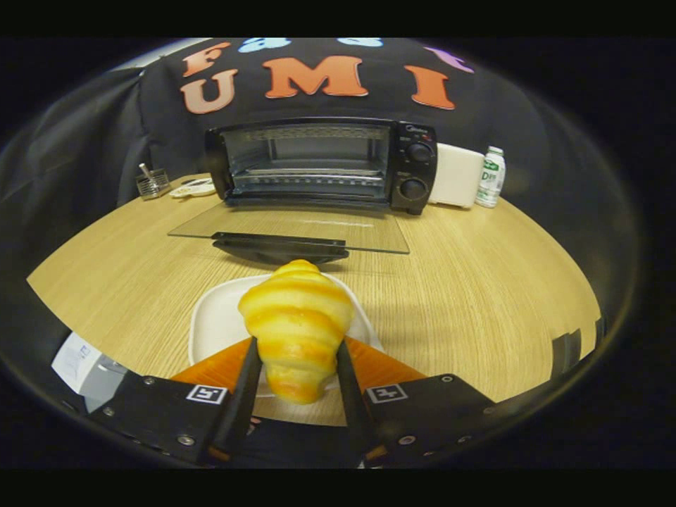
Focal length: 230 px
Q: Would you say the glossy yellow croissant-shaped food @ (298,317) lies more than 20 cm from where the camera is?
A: No
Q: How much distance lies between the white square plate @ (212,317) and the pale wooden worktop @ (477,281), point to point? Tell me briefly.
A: Just about 29.3 cm.
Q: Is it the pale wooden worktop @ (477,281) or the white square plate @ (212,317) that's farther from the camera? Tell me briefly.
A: Probably the pale wooden worktop.
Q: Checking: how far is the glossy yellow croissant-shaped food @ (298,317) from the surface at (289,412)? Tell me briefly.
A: That's roughly 8.5 cm.
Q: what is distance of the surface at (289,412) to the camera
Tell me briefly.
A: I'd estimate 11.9 cm.
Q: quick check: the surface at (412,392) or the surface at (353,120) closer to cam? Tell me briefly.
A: The surface at (412,392), by the look of it.
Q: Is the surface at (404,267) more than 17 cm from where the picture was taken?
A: Yes
